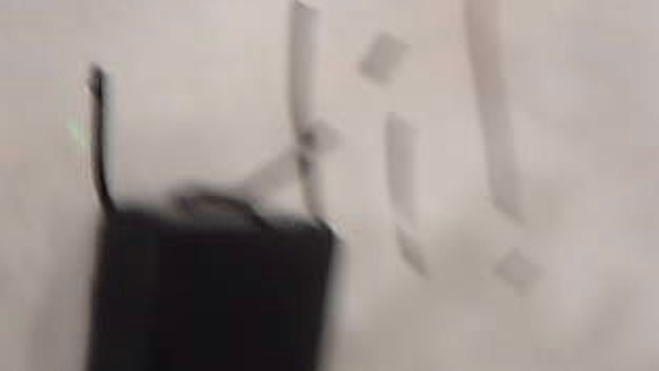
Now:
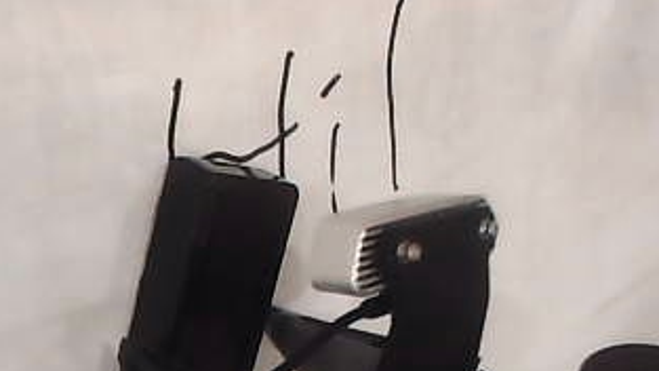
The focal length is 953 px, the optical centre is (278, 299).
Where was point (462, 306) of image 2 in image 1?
moved
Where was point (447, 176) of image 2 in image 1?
[588, 188]
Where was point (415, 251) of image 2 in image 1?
moved
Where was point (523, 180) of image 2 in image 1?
out of view
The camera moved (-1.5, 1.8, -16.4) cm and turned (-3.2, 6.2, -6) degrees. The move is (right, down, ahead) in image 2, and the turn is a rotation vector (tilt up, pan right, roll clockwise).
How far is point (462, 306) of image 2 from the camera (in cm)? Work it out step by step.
In image 1: it moved, so can't triangulate
Depth ≈ 30.5 cm
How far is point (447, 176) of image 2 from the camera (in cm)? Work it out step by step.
In image 1: (588, 188)
Lens distortion: small
Corrected for the turn = (588, 188) rotated by (3.2, -6.2, 6) degrees = (492, 165)
Disparity in x = 492 - 447 = 45 px
Pixels from centre = 492 - 278 = 214 px
Depth = (focal length × move right - pixels from centre × move ahead) / disparity = (953 × (-1.5) - 214 × (-16.4)) / 45 = (-1429.5 - (-3509.6)) / 45 = 2080.1 / 45 = 46.2 cm
